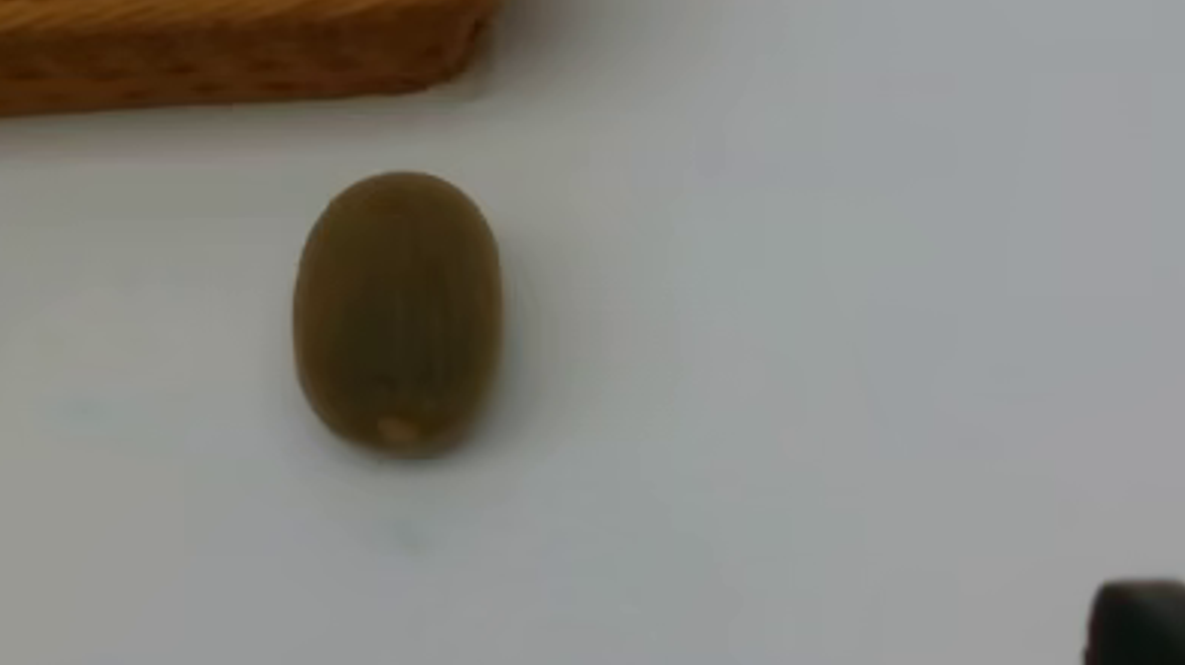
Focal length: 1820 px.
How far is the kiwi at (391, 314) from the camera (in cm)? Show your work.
True size ≈ 5.2 cm
Endpoints: (294, 314), (503, 314)
Size in pixels = 503 - 294 = 209 px
Distance = focal length · true size / size in pixels = 1820 · 5.2 / 209 = 45.3 cm
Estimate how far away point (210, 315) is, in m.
0.504
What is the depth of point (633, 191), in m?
0.510
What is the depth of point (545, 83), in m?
0.545
